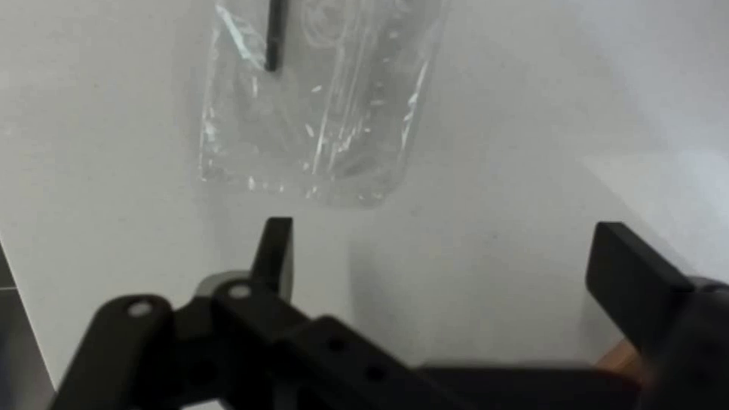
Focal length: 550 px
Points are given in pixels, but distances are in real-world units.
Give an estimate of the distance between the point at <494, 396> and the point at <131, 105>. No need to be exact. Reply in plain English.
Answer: The distance of the point at <494, 396> from the point at <131, 105> is about 15 cm.
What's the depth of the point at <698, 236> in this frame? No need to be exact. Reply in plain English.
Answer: The point at <698, 236> has a depth from the camera of 22 cm.
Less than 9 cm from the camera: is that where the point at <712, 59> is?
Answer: No.
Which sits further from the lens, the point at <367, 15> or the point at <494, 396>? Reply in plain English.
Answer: Of the point at <494, 396> and the point at <367, 15>, the one sitting further away is the point at <367, 15>.
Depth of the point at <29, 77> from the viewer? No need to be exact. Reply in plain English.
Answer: The photo places the point at <29, 77> at a depth of 17 cm.
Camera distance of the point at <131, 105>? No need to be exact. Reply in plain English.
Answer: The distance from the camera to the point at <131, 105> is 18 cm.
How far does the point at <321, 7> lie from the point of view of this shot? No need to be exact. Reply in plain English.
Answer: The point at <321, 7> appears at a camera distance of 17 cm.
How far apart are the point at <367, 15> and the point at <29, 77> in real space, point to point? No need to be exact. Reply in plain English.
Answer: The vector from the point at <367, 15> to the point at <29, 77> has a length of 11 cm.
